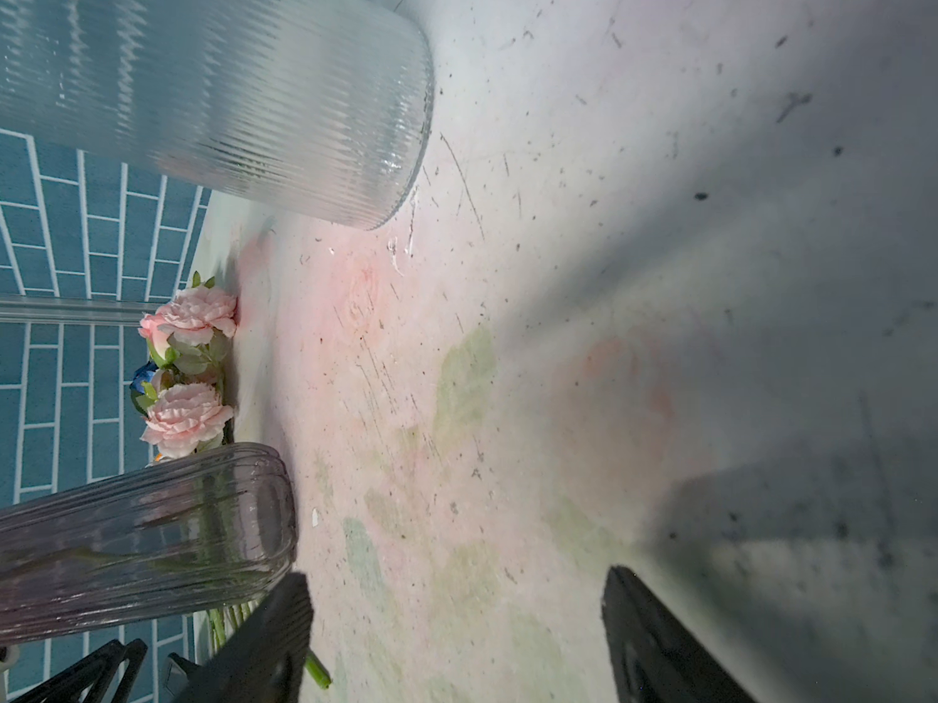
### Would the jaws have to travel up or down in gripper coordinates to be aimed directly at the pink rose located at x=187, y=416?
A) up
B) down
B) down

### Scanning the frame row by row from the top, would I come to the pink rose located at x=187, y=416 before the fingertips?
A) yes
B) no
A) yes

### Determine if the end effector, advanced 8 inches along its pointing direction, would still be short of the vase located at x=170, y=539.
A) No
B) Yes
A) No

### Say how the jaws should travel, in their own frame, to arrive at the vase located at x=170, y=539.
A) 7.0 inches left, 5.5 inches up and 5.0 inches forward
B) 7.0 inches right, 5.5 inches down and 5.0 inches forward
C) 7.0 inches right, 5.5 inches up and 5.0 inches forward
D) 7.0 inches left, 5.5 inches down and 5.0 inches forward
D) 7.0 inches left, 5.5 inches down and 5.0 inches forward

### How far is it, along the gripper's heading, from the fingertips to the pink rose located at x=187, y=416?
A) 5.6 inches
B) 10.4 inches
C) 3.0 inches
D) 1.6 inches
B) 10.4 inches

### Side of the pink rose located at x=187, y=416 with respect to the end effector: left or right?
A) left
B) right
A) left

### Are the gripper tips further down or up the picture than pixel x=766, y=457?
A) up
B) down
B) down

